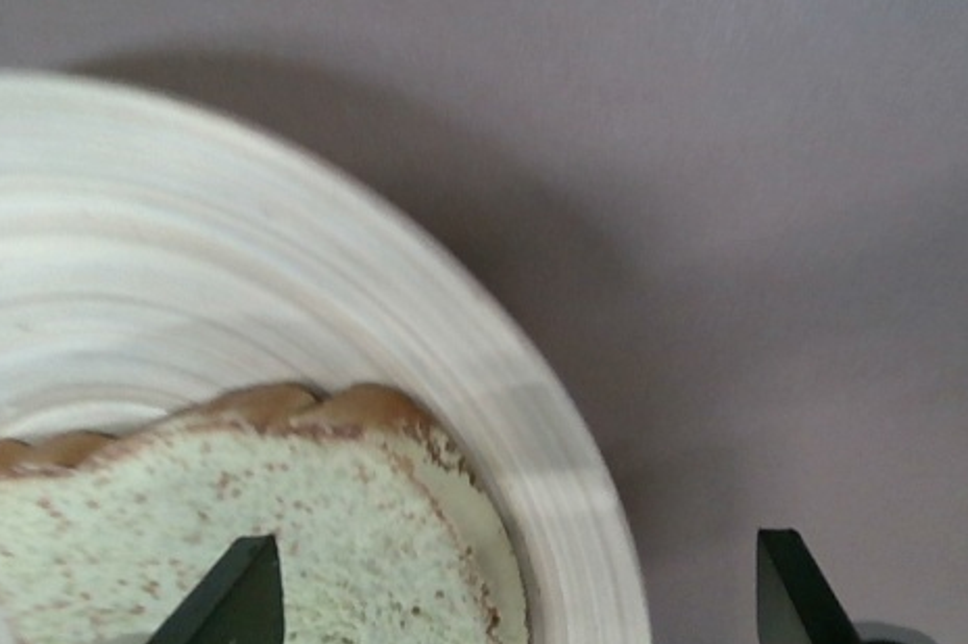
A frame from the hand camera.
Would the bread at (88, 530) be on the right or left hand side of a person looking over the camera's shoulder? left
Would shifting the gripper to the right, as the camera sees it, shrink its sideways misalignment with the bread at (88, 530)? no
